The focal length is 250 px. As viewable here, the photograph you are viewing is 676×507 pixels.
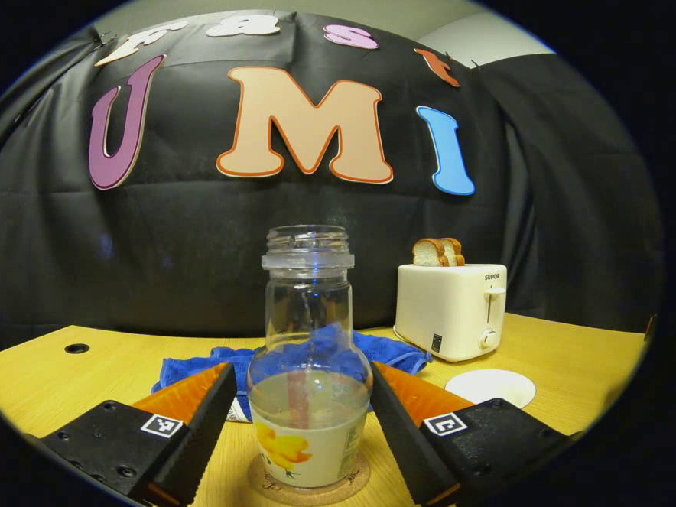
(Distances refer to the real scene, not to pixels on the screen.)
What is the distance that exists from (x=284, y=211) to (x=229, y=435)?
375 millimetres

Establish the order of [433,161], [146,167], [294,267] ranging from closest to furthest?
[294,267] < [146,167] < [433,161]

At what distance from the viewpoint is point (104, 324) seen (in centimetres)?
32.4

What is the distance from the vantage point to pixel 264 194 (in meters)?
0.39

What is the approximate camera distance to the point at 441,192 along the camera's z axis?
0.51 meters

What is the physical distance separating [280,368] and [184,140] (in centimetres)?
46.1

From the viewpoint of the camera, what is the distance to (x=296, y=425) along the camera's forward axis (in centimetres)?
8.3

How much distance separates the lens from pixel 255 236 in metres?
0.39

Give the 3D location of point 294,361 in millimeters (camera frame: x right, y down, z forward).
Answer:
(-17, 53, 95)

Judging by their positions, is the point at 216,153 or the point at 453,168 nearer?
the point at 216,153

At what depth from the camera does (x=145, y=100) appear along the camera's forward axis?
0.28 metres

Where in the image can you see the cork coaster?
(347, 485)

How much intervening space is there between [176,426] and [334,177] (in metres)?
0.44

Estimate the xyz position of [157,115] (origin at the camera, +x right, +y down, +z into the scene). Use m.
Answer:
(-0.341, -0.327, 0.312)

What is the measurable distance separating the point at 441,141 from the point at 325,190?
1.109ft

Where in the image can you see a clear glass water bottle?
[307,311]

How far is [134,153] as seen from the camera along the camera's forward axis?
0.999ft

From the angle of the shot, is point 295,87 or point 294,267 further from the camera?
point 295,87

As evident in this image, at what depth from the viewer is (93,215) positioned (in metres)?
0.30
